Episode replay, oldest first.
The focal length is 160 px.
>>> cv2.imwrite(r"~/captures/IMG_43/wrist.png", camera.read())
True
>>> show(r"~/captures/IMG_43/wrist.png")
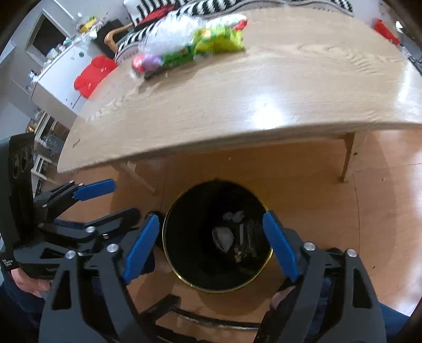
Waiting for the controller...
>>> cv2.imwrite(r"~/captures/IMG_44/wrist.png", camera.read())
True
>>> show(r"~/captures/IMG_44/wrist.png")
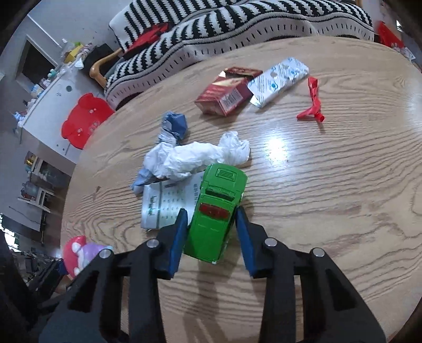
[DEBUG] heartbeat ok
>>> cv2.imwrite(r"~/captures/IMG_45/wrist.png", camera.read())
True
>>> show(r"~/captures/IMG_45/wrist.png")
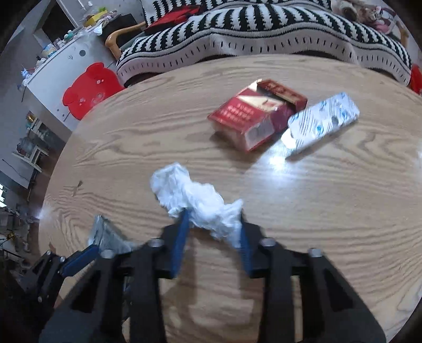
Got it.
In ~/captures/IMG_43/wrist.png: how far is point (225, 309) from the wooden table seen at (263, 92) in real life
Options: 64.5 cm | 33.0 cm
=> 64.5 cm
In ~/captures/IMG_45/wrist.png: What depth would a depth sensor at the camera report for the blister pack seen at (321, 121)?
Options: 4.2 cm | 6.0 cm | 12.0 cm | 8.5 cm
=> 12.0 cm
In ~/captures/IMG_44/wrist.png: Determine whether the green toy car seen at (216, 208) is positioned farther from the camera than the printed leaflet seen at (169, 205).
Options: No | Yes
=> No
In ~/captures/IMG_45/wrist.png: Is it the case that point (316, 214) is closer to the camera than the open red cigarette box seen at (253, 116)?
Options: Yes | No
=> Yes
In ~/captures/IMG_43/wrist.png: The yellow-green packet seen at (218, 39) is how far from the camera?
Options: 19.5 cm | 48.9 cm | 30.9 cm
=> 19.5 cm
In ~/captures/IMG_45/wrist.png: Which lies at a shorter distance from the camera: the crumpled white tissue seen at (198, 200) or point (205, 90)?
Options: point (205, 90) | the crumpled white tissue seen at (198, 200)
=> the crumpled white tissue seen at (198, 200)
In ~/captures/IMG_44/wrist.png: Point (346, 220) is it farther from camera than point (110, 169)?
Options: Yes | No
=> No
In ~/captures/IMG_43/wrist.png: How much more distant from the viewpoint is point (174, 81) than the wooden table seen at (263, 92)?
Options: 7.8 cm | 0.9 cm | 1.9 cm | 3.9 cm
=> 7.8 cm
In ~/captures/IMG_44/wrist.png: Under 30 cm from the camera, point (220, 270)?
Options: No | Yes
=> Yes
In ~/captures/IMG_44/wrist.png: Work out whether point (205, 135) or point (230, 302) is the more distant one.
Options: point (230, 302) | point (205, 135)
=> point (205, 135)
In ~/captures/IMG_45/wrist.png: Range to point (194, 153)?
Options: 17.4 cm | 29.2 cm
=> 17.4 cm
